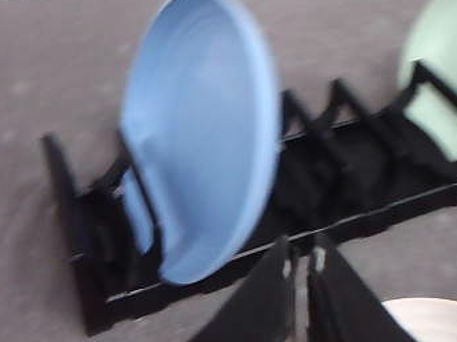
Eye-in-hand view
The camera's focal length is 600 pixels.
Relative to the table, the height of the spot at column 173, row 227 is 0.026 metres.
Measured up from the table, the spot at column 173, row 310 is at 0.000 metres.
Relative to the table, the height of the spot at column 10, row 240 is 0.000 metres.
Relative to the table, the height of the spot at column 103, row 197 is 0.025 metres.
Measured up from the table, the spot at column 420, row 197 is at 0.021 metres.
